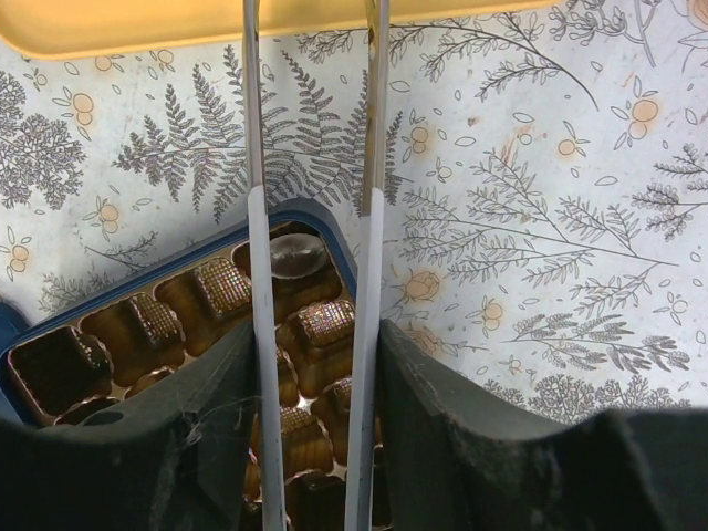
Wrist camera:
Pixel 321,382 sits 250 mm from the camera.
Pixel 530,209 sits 271 mm from the camera.
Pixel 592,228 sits 274 mm from the camera.
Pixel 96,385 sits 250 mm from the camera.
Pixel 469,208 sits 269 mm from the camera.
